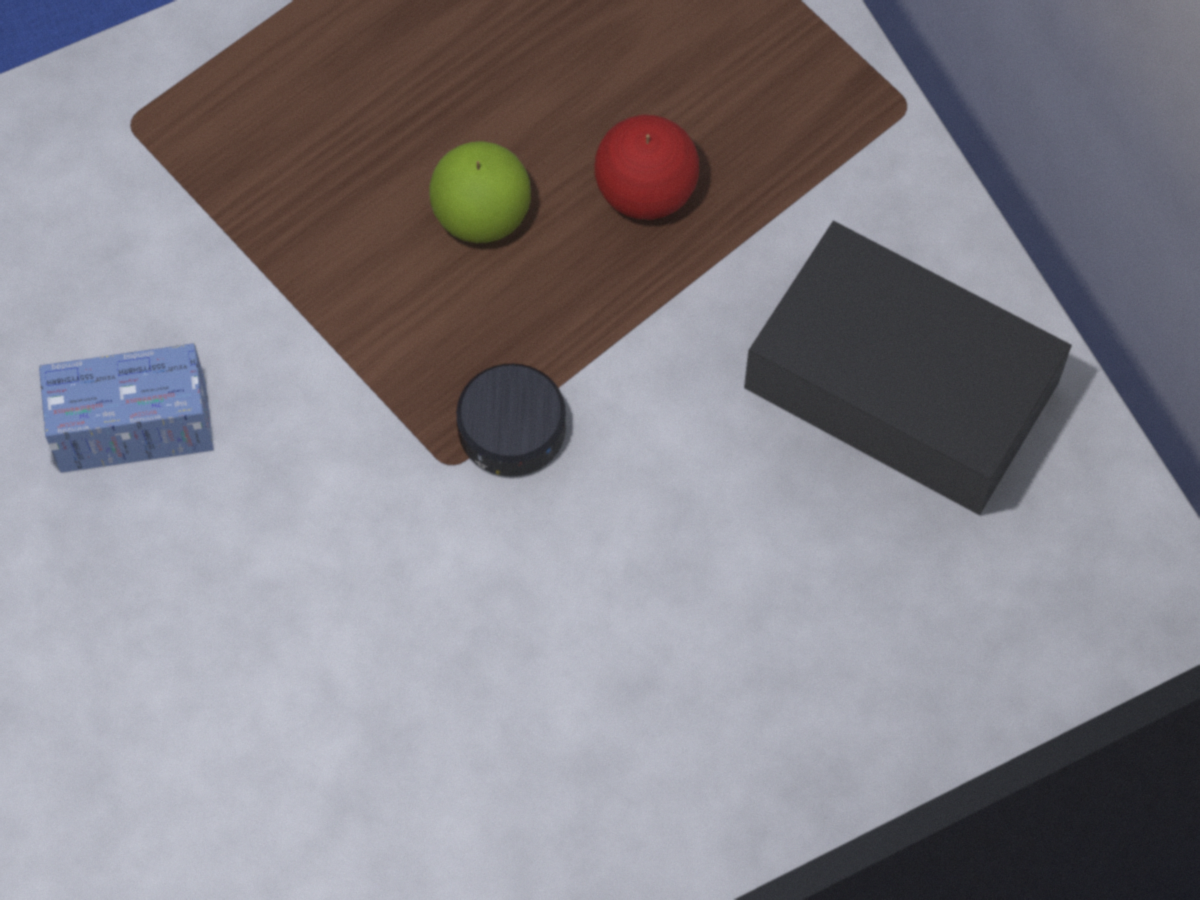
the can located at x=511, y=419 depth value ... 2.17 m
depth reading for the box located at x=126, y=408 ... 2.13 m
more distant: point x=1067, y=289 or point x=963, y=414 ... point x=1067, y=289
